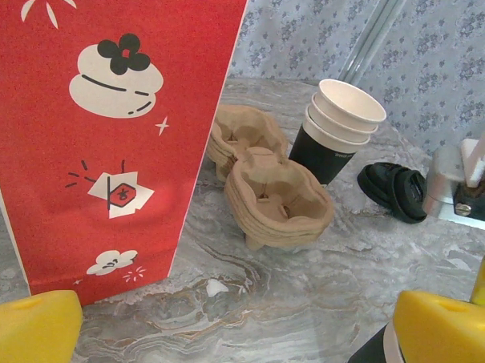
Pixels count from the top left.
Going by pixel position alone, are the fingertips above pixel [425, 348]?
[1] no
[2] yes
2
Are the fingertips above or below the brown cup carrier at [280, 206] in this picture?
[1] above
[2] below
2
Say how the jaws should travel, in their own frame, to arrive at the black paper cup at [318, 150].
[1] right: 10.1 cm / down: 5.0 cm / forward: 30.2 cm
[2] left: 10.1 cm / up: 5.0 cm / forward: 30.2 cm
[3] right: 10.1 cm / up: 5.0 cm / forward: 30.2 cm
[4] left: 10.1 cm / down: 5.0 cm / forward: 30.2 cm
1
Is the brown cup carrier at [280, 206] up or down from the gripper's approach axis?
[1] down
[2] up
1
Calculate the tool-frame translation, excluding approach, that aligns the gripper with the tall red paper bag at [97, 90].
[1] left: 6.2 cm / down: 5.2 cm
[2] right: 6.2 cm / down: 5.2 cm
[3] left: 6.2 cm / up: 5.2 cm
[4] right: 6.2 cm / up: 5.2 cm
3
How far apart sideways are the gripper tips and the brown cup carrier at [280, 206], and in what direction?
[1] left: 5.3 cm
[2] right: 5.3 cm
2
